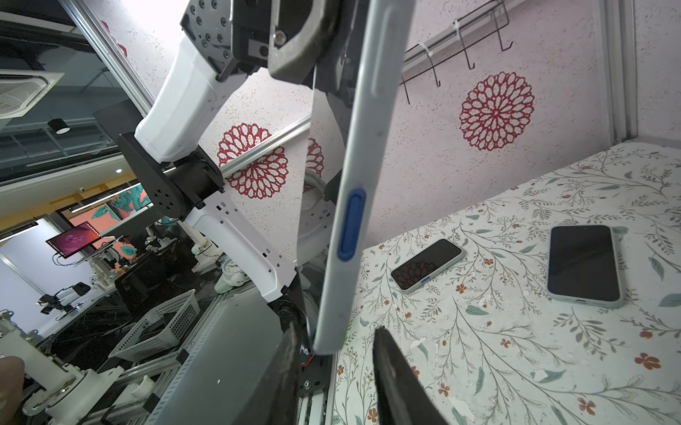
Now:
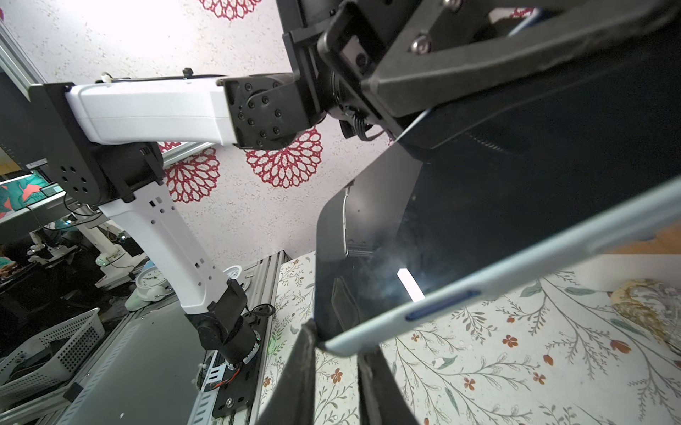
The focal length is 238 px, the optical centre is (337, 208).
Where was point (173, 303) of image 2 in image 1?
[251, 289]
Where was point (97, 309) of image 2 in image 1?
[194, 290]
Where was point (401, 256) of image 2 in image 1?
moved
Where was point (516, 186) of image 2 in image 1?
moved
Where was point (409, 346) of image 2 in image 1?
[498, 351]
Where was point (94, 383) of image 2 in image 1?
[196, 351]
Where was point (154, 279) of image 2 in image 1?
[235, 267]
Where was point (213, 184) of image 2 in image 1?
[282, 181]
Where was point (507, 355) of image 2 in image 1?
[643, 378]
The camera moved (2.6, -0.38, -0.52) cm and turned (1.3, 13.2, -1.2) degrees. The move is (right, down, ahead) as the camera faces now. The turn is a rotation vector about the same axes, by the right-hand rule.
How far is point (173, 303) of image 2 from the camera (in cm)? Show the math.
Same point in image 1: (251, 289)
Lens distortion: small
With the camera's turn undone = (251, 289) rotated by (-1.3, -13.2, 1.2) degrees = (179, 303)
Disparity in x = 179 - 173 = 6 px, too small to triangulate
Depth ≈ 76.2 cm
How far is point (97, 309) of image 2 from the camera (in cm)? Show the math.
Same point in image 1: (194, 290)
Lens distortion: small
With the camera's turn undone = (194, 290) rotated by (-1.3, -13.2, 1.2) degrees = (101, 309)
Disparity in x = 101 - 97 = 4 px, too small to triangulate
Depth ≈ 102.7 cm
